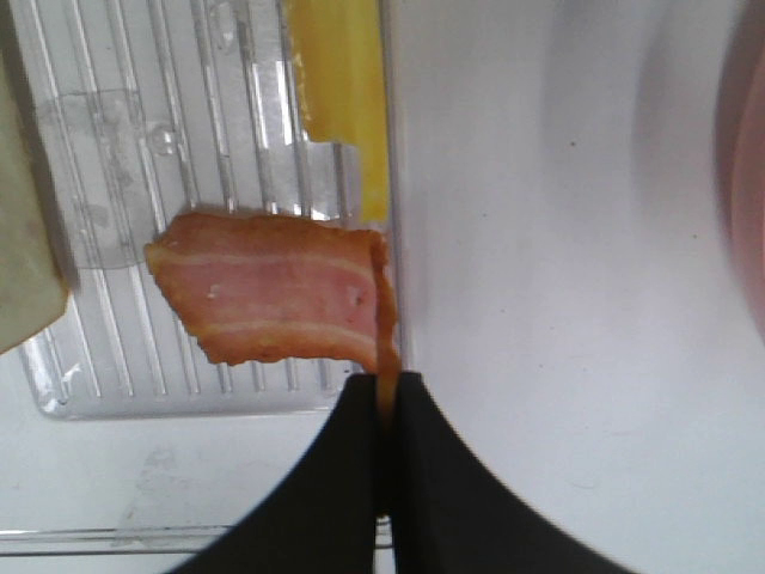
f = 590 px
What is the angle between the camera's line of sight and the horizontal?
67 deg.
